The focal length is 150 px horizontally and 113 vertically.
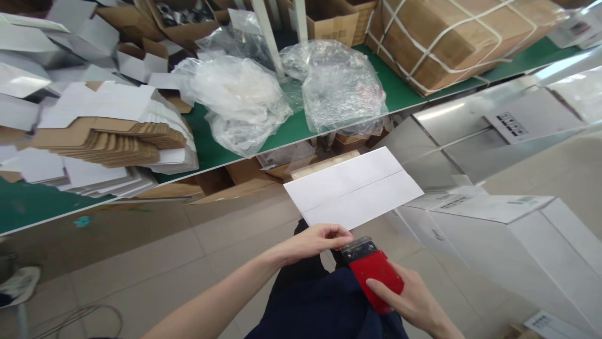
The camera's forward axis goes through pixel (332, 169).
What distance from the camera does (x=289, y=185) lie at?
0.50 meters

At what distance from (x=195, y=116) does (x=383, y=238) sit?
1628 millimetres

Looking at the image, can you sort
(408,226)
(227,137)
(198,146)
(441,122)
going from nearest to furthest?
(227,137)
(198,146)
(441,122)
(408,226)

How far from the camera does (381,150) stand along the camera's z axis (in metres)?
0.56

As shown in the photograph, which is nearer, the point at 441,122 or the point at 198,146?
the point at 198,146

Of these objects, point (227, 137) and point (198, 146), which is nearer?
point (227, 137)

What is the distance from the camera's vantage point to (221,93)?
18.33 inches

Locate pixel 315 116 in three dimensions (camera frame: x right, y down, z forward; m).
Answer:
(-0.073, -0.296, 0.623)

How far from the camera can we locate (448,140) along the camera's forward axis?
28.83 inches

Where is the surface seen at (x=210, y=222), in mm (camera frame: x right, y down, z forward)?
(-1003, 583, 1211)

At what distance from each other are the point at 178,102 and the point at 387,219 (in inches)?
58.35

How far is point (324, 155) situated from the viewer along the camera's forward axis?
4.891 ft

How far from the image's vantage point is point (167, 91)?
55.6cm

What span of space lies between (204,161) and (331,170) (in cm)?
51.2

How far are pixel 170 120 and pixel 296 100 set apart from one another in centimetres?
45.1

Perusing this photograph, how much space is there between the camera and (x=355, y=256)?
11.14 inches

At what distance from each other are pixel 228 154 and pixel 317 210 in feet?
1.66

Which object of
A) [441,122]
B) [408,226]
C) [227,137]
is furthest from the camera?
[408,226]

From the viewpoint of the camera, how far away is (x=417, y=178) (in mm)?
978

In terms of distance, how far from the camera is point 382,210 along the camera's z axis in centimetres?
51.9

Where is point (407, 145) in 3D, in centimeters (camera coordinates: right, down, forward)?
(44.5, -19.3, 87.8)

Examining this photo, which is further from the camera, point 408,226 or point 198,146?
point 408,226

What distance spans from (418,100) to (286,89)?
67.7cm
